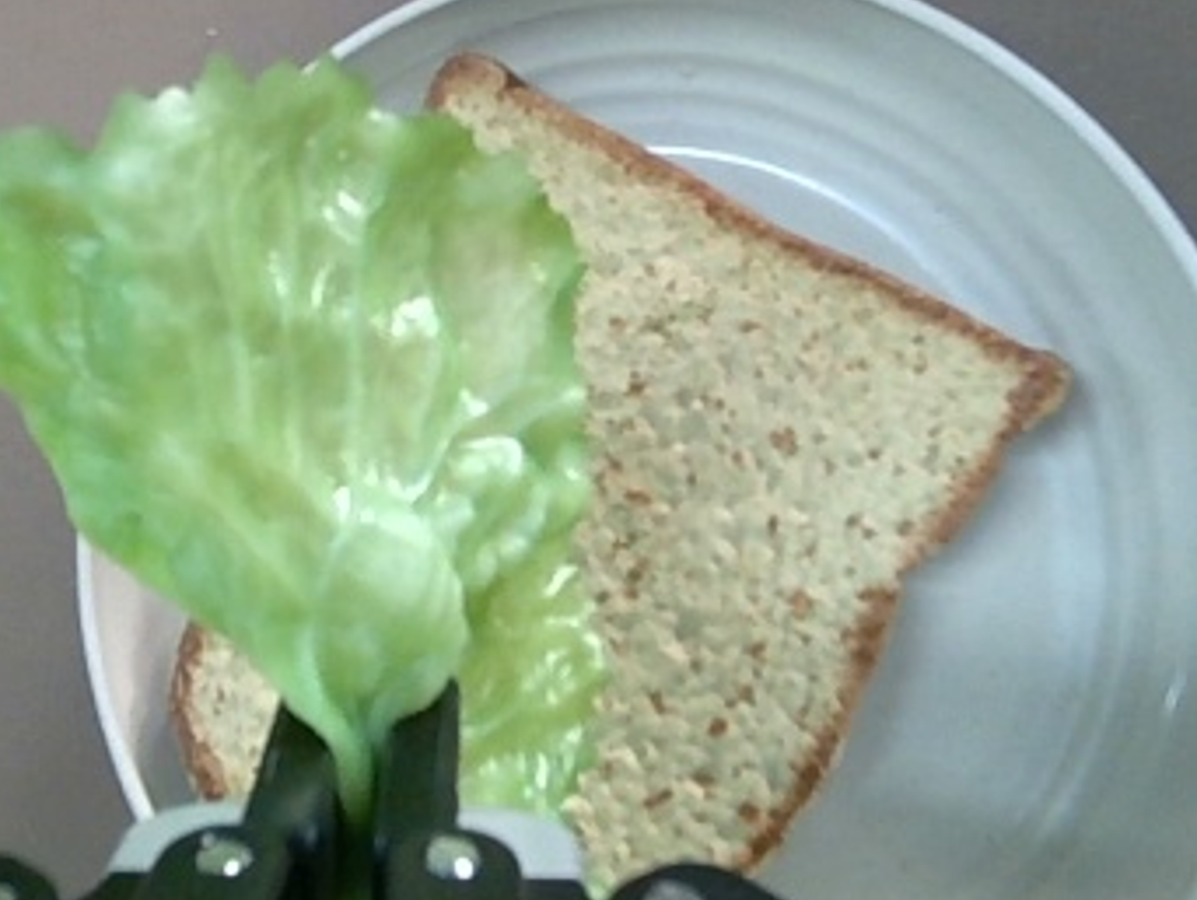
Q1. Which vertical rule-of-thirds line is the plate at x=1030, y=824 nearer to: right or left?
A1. right

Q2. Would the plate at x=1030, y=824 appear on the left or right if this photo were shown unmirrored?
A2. right

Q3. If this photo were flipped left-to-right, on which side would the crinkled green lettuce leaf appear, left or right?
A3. right

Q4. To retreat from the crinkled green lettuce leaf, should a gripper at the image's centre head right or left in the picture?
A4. right

